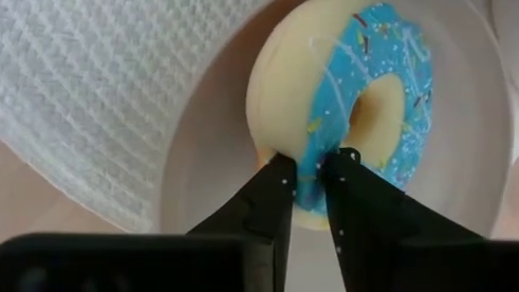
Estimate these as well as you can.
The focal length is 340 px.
| fingertip-to-grey plate at (x=199, y=123) distance | 35 millimeters |
| the blue donut at (x=349, y=102) lateral offset from jaws | right 15 millimeters |
| wrist frame vert delta from the gripper's centerline to the blue donut at (x=349, y=102) | up 21 millimeters |
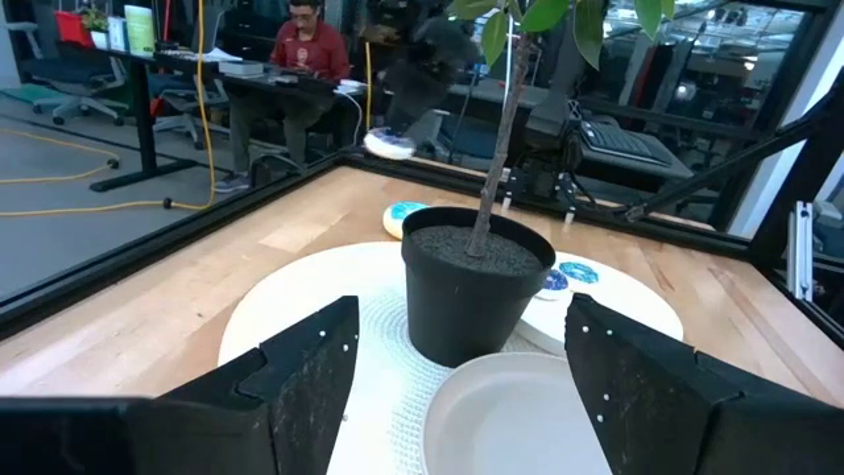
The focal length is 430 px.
| fingertip-to-black pot at (x=475, y=283) distance | 181 millimeters |
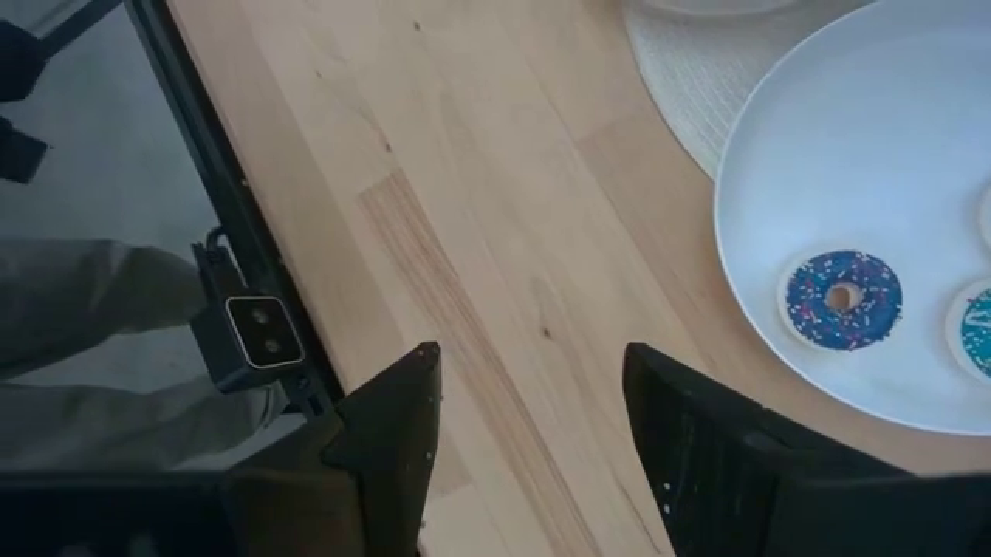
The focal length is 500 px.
| fingertip-to-light blue donut at (x=973, y=328) distance | 221 millimeters |
